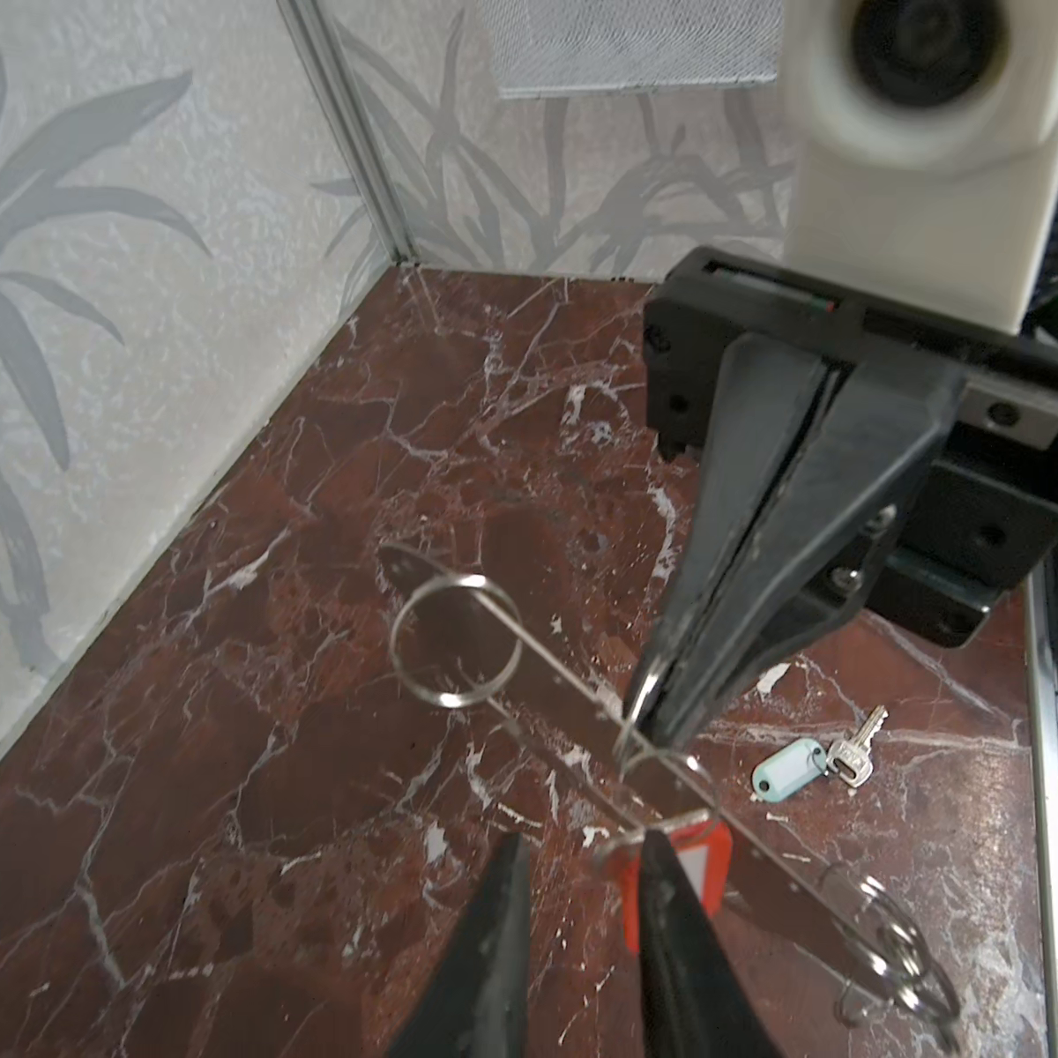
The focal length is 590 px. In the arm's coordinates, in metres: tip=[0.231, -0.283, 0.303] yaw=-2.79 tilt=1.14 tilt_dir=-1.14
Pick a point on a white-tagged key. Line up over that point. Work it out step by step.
White-tagged key: at (794, 768)
Spot straight below the gripper: (672, 981)
Offset right in the picture ≈ 0.086 m
Offset up in the picture ≈ 0.100 m
Picture right, in the arm's axes = (cos(yaw), sin(yaw)) = (cos(-2.79), sin(-2.79)) = (-0.939, -0.344)
Picture up, in the arm's axes = (-sin(yaw), cos(yaw)) = (0.344, -0.939)
Move = offset right × picture right + offset up × picture up = 0.086 × (-0.939, -0.344) + 0.100 × (0.344, -0.939) = (-0.046, -0.123) m
New position = tip + move = (0.231, -0.283) + (-0.046, -0.123) = (0.185, -0.406) m
Distance to move = √((-0.046)² + (-0.123)²) = 0.131 m
Already lined up (within 0.02 m)? 0.131 ≥ 0.02, so no
